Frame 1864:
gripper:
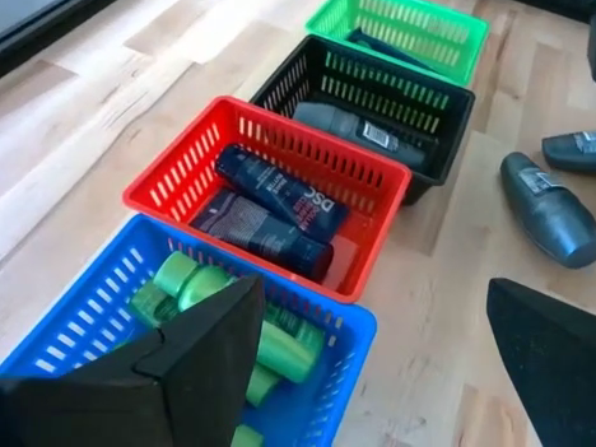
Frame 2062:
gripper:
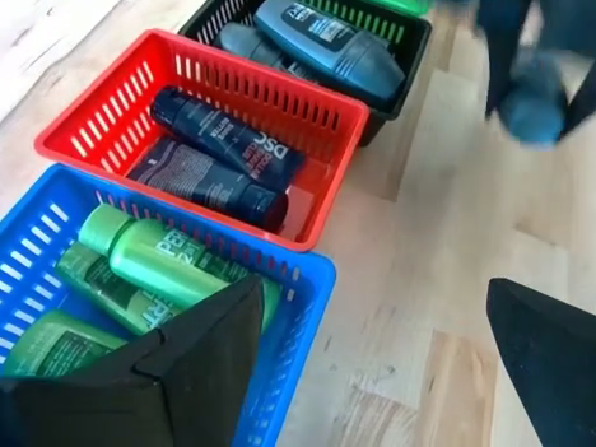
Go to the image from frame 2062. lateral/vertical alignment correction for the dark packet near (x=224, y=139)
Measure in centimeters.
9.1 to the left and 1.2 up
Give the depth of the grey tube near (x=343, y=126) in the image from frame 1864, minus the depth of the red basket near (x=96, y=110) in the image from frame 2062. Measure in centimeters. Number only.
10.3
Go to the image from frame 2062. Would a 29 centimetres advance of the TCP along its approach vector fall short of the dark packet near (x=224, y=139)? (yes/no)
no
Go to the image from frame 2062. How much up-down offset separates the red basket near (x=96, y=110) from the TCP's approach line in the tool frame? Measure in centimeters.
3.5 up
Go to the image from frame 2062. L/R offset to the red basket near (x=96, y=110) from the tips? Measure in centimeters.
16.1 to the left
